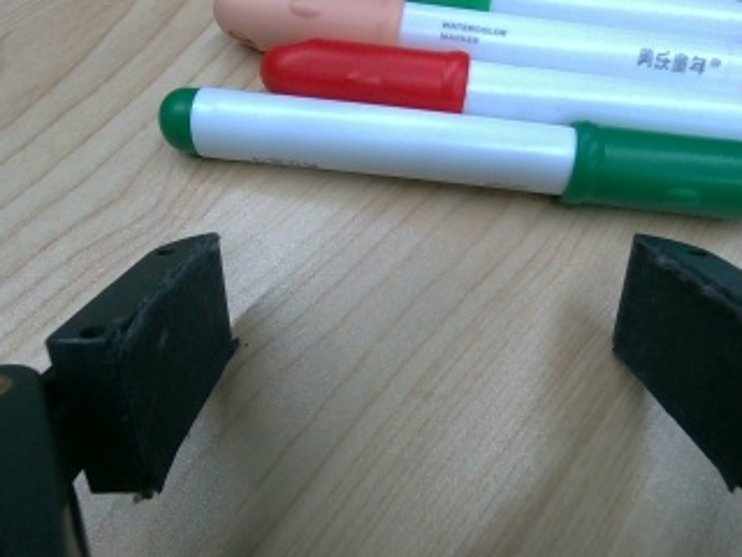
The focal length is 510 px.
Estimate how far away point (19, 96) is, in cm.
12.7
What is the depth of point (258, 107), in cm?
10.7
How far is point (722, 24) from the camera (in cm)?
12.0
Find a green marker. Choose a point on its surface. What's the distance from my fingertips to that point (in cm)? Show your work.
Where the fingertips would meet: at (432, 287), depth ≈ 11.2 cm
Green marker: at (648, 170), depth ≈ 10.1 cm
Ahead = object depth − fingertip depth = 10.1 − 11.2 = -1.1 cm
Right of the fingertips ≈ 4.3 cm
Down from the fingertips ≈ -2.4 cm
Total distance = √(ahead² + right² + down²) = √((-1.1)² + 4.3² + (-2.4)²) = 5.0 cm
